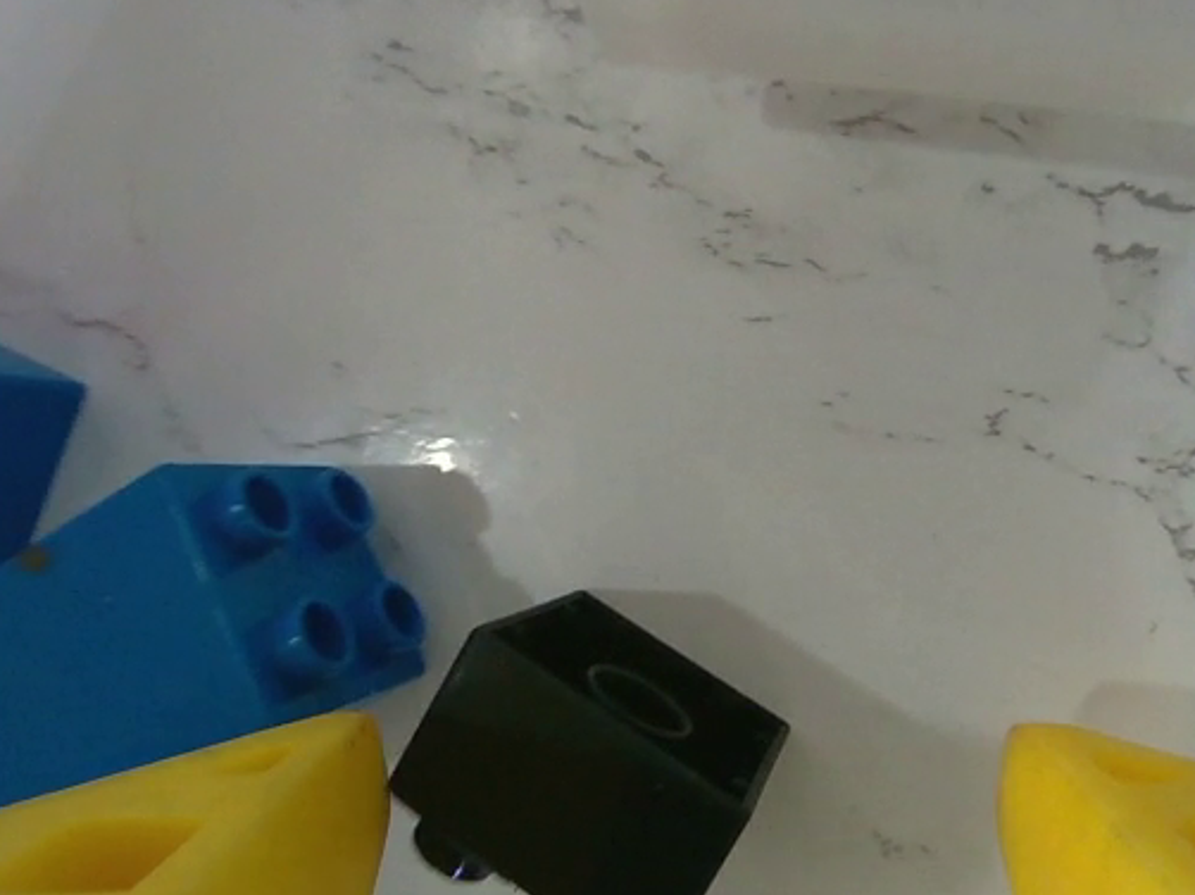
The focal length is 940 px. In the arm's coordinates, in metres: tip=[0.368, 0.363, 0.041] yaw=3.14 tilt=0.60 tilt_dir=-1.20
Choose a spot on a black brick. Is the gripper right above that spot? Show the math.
Black brick: pixel (586, 762)
Where the gripper would land: (693, 769)
Offset right in the image ≈ -0.008 m
Offset up in the image ≈ 0.002 m
Image right, in the arm's axes = (cos(yaw), sin(yaw)) = (cos(3.14), sin(3.14)) = (-1.000, 0.002)
Image up, in the arm's axes = (-sin(yaw), cos(yaw)) = (-0.002, -1.000)
Move = offset right × image right + offset up × image up = -0.008 × (-1.000, 0.002) + 0.002 × (-0.002, -1.000) = (0.008, -0.002) m
Target = tip + move = (0.368, 0.363) + (0.008, -0.002) = (0.376, 0.361) m
Length of the move = √(0.008² + (-0.002)²) = 0.008 m
Lined up (within 0.02 m)? 0.008 < 0.02, so yes
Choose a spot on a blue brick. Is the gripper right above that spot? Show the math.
Blue brick: pixel (153, 627)
Where the gripper would land: (693, 769)
Offset right in the image ≈ -0.056 m
Offset up in the image ≈ 0.013 m
Image right, in the arm's axes = (cos(yaw), sin(yaw)) = (cos(3.14), sin(3.14)) = (-1.000, 0.002)
Image up, in the arm's axes = (-sin(yaw), cos(yaw)) = (-0.002, -1.000)
Move = offset right × image right + offset up × image up = -0.056 × (-1.000, 0.002) + 0.013 × (-0.002, -1.000) = (0.056, -0.013) m
Target = tip + move = (0.368, 0.363) + (0.056, -0.013) = (0.424, 0.350) m
Length of the move = √(0.056² + (-0.013)²) = 0.057 m
Lined up (within 0.02 m)? 0.057 ≥ 0.02, so no
